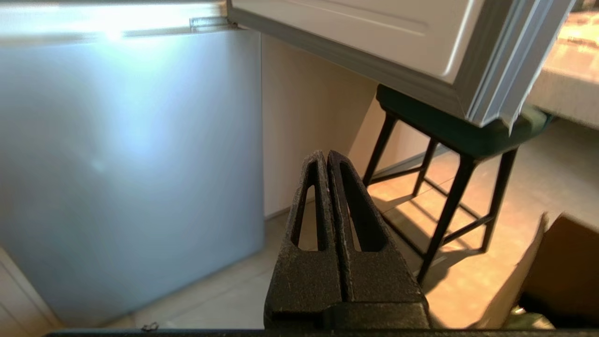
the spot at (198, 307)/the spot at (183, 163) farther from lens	the spot at (198, 307)
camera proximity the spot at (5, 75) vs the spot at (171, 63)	the spot at (5, 75)
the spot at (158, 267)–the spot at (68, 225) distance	31.0 cm
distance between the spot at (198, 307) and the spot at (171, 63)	77.8 cm
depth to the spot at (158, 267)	93.1 cm
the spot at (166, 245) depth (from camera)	91.1 cm
